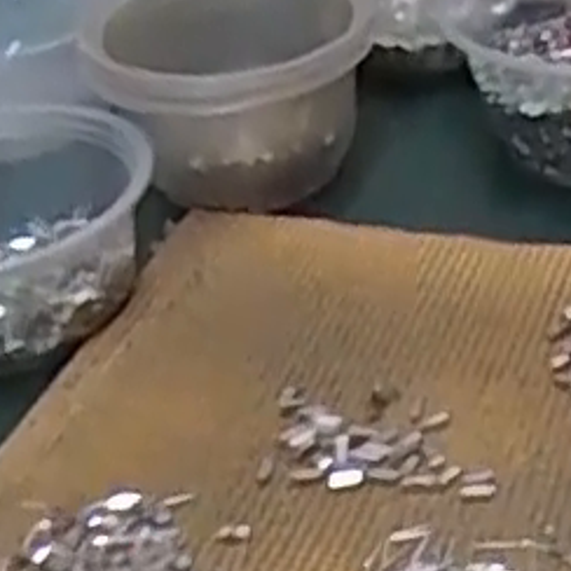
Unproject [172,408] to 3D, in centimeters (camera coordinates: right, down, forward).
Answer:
(-3.8, 4.1, 45.8)

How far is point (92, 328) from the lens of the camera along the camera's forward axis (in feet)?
1.60

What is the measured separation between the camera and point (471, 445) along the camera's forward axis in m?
0.41

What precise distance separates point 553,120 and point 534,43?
0.08 meters

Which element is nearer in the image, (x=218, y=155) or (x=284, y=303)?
(x=284, y=303)

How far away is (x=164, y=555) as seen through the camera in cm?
39.0

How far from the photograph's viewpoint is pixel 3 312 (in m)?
0.48

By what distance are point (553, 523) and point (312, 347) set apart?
0.383 ft

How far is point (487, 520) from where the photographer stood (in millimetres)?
386

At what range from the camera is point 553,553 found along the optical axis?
0.37m

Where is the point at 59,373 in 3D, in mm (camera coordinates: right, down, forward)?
(-79, 31, 485)

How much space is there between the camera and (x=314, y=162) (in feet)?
1.80

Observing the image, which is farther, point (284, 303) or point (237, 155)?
point (237, 155)

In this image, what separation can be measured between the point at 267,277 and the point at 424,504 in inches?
5.26

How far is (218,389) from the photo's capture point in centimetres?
46.4

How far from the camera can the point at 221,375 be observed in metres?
0.47

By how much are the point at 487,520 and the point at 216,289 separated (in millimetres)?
156

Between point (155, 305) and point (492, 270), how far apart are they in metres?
0.12

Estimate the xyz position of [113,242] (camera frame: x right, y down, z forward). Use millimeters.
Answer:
(-61, -15, 498)

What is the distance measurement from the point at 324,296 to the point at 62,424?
103mm
